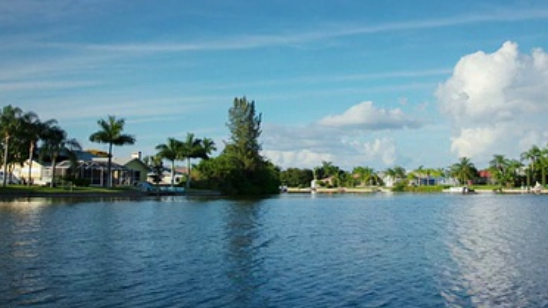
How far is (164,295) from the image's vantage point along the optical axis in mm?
20360

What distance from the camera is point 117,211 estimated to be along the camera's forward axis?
219 feet

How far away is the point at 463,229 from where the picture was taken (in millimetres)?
46413

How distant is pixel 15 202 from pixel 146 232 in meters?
44.4

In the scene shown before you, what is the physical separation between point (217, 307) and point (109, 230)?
87.2 ft

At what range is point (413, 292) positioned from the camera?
20.3 metres

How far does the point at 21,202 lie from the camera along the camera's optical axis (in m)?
79.9

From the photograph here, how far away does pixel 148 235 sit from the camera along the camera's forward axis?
40835 mm

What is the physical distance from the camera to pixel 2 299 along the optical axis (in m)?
19.7

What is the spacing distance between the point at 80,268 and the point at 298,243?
14.2 meters

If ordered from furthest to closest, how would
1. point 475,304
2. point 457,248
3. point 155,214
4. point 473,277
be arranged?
point 155,214 > point 457,248 > point 473,277 > point 475,304

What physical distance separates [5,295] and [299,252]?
1539 centimetres

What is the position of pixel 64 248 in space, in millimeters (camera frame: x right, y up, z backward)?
(-11184, -5109, -32570)

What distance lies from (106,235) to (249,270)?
1753 centimetres

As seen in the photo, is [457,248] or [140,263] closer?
[140,263]

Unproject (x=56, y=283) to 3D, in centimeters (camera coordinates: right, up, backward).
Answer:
(-801, -486, -2257)

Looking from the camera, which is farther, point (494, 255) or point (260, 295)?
point (494, 255)

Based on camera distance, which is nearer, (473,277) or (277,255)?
(473,277)

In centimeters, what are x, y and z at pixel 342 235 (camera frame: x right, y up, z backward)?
(512, -603, -4218)

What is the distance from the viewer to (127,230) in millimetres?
43642

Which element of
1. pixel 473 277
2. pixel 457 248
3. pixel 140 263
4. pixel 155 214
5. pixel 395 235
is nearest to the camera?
pixel 473 277

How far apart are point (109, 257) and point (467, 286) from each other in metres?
17.6

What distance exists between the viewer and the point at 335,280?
2284cm
